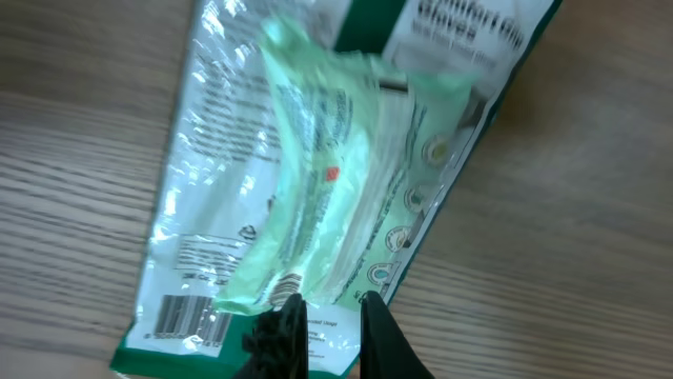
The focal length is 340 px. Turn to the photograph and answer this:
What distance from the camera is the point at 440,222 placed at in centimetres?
18.8

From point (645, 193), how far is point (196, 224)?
9.69 inches

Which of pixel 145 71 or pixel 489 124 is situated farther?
pixel 489 124

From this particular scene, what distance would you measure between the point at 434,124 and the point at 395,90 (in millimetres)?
20

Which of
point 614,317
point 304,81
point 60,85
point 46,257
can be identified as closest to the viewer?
point 304,81

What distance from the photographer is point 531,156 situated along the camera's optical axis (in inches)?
6.96

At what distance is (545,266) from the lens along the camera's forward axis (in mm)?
209

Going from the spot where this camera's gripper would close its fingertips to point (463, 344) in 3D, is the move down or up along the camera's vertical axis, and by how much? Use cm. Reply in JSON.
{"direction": "down", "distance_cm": 7.1}

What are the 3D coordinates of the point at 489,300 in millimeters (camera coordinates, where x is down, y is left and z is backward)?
(70, -96, -216)

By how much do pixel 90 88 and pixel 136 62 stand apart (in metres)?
0.023

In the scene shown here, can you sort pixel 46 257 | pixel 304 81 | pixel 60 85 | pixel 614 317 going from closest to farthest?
pixel 304 81, pixel 60 85, pixel 46 257, pixel 614 317

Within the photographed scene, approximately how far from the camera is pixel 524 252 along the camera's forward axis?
0.665ft

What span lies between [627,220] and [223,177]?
23.0 cm

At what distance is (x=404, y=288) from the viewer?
0.205 meters

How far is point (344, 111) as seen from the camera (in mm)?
110

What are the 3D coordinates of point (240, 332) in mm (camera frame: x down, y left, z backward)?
(80, 55, -191)

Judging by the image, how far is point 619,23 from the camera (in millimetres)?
154

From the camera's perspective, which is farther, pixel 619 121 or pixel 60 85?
pixel 619 121

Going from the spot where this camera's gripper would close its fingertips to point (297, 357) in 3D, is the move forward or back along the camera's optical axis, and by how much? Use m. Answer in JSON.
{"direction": "back", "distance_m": 0.029}

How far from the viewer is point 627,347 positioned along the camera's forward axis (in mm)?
250

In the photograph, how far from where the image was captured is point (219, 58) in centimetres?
13.2

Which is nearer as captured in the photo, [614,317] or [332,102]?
[332,102]

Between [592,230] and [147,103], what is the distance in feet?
0.814

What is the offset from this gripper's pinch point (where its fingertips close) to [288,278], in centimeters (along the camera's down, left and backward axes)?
(0.2, 1.9, -4.2)

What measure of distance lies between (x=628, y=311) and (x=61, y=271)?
1.158ft

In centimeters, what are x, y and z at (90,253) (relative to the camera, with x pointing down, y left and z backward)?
(3.3, 12.8, -17.5)

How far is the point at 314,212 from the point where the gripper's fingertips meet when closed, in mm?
40
